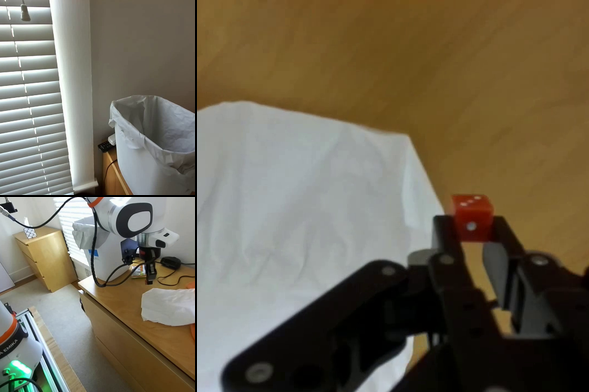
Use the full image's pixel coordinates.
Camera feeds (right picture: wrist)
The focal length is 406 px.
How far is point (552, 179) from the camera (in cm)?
22.0
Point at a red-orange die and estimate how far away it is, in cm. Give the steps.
Location: (472, 218)
Edge pixels: (472, 194), (472, 241)
Apparent size = 241 − 194 = 47 px
Actual size ≈ 2.0 cm
Depth = focal length × actual size / apparent size = 406 × 2.0 / 47 = 17.3 cm
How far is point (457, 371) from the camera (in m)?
0.07
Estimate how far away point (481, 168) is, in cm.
21.5
